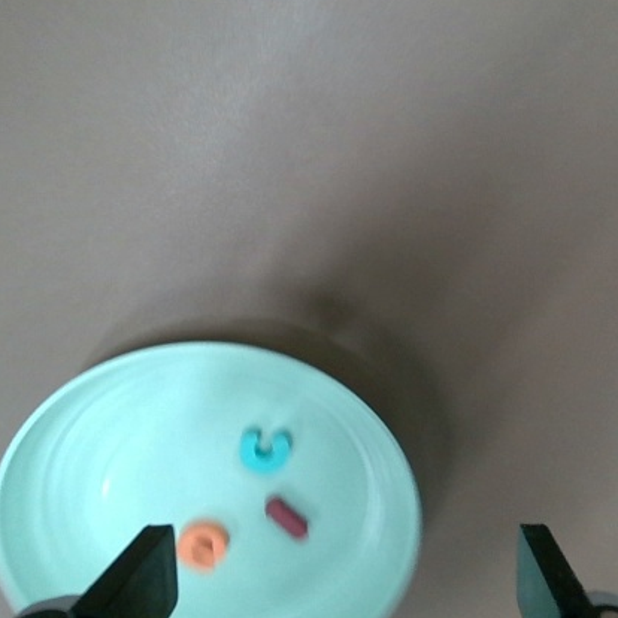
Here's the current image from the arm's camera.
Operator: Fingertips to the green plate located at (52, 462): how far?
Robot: 179 mm
